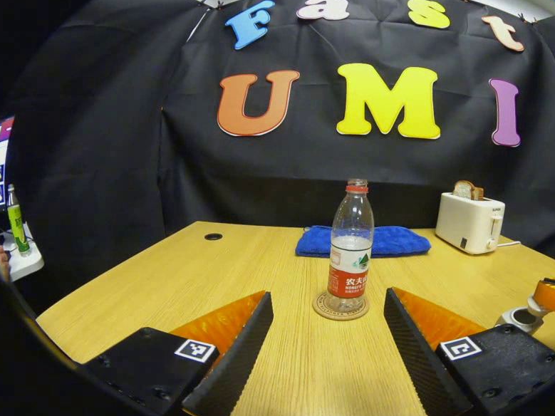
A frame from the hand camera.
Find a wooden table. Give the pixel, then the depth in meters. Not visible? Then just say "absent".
(198, 275), 0.426 metres
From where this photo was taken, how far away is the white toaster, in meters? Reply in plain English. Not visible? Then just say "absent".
It's 0.415 metres away.
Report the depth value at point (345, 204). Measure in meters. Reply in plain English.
0.285 metres from the camera.
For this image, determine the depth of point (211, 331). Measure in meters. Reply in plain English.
It's roughly 0.106 metres from the lens.
